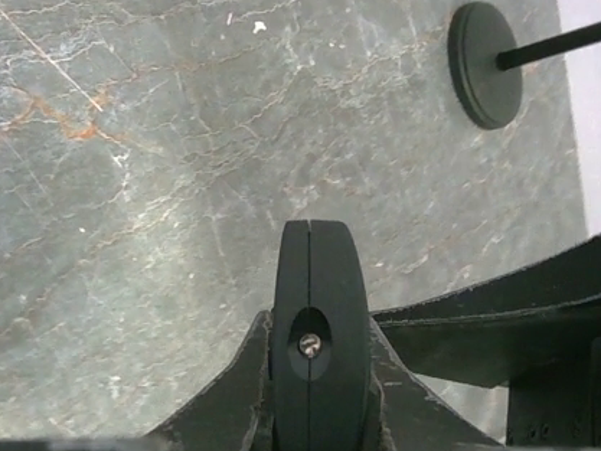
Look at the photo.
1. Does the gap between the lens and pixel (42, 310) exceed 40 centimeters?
no
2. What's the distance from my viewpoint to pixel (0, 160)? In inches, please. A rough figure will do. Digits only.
10
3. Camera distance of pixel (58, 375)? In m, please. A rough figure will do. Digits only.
0.27
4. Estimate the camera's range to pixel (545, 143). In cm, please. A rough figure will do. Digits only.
67
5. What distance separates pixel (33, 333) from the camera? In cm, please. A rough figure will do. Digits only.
27
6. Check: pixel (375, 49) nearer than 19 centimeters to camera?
no
